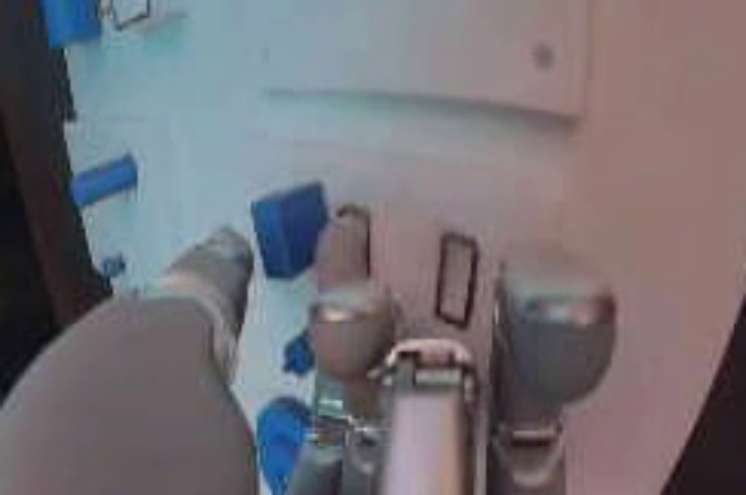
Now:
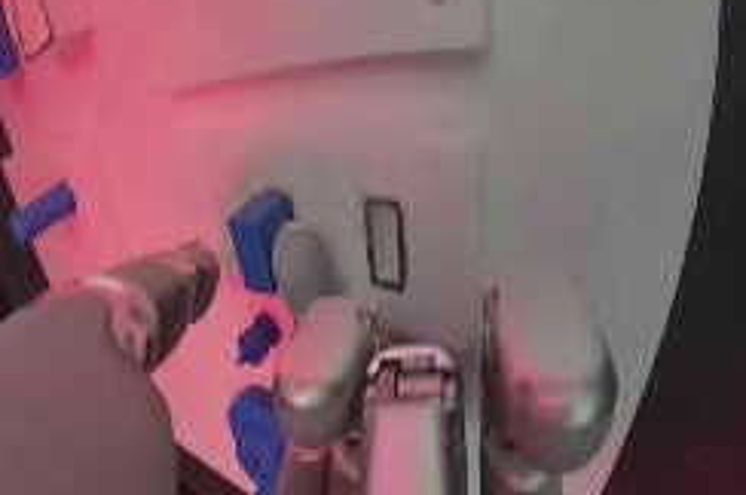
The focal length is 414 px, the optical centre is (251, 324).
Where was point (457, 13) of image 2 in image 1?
[559, 81]
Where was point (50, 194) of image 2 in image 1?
[110, 166]
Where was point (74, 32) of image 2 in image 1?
[168, 12]
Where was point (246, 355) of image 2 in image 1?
[291, 364]
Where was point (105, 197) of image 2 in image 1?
[169, 180]
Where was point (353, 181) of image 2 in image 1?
[434, 215]
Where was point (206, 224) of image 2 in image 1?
hidden
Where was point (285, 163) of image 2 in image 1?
[370, 185]
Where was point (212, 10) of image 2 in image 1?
[322, 23]
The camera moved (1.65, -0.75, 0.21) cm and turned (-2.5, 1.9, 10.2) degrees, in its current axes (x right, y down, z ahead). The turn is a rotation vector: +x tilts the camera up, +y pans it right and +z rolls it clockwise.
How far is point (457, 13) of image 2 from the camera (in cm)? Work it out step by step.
In image 1: (559, 81)
Lens distortion: too large to triangulate
Depth by eye ≈ 7.5 cm
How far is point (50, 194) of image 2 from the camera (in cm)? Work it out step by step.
In image 1: (110, 166)
Lens distortion: too large to triangulate
Depth by eye ≈ 21.7 cm
